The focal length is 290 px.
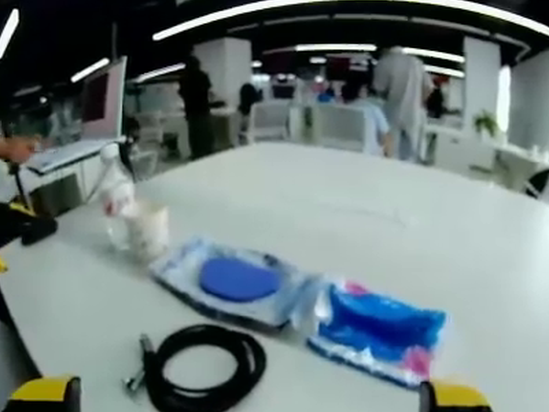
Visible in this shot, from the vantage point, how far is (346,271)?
0.38 metres

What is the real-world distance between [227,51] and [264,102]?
2343 millimetres

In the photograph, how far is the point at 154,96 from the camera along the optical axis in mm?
4534

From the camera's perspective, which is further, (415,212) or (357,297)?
(415,212)

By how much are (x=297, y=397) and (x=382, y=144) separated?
2480 millimetres

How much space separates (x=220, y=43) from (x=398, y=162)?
15.465ft

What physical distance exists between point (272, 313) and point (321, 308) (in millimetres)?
55

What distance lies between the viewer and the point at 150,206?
1.359 ft

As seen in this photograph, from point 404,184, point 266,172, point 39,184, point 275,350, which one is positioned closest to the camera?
point 275,350

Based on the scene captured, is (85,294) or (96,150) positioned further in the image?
(96,150)

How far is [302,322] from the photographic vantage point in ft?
0.87

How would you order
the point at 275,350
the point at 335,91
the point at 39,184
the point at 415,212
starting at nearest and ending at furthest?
the point at 275,350, the point at 415,212, the point at 39,184, the point at 335,91

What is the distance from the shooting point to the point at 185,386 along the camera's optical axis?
20.9 centimetres

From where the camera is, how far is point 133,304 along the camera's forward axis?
0.31 metres

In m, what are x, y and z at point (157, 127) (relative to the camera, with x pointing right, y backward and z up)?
(-1.862, -4.363, 1.350)

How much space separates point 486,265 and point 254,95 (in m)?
2.95

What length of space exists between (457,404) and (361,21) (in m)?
6.11

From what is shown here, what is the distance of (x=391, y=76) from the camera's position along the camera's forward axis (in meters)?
2.36

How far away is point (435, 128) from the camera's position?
104.07 inches

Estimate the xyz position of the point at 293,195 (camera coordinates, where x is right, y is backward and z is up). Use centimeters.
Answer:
(4.2, -64.9, 2.3)

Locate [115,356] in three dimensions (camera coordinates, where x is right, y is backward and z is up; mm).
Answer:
(-160, -232, -148)

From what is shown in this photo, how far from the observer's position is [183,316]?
0.29 m

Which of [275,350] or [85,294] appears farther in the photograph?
[85,294]
